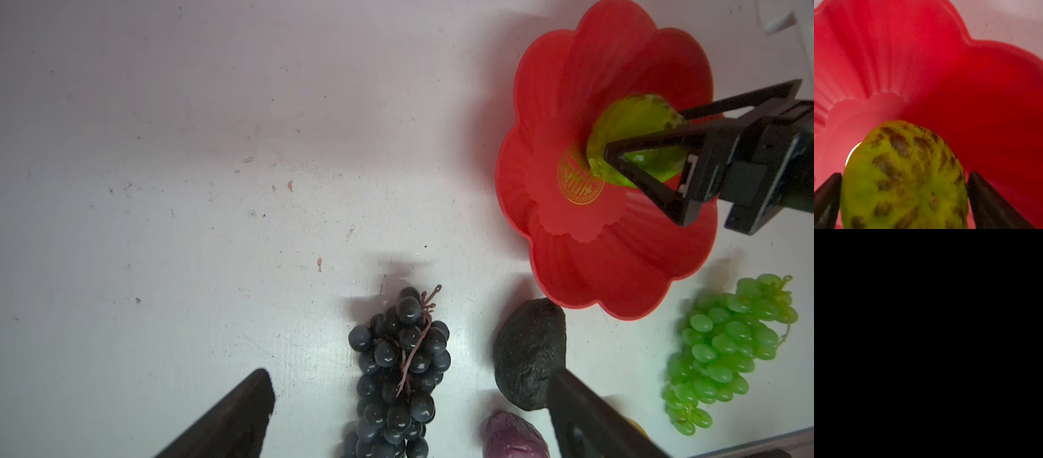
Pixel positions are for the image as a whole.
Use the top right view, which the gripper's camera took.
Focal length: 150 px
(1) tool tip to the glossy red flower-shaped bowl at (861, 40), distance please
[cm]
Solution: about 8.9 cm
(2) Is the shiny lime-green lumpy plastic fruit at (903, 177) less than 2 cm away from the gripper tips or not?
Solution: no
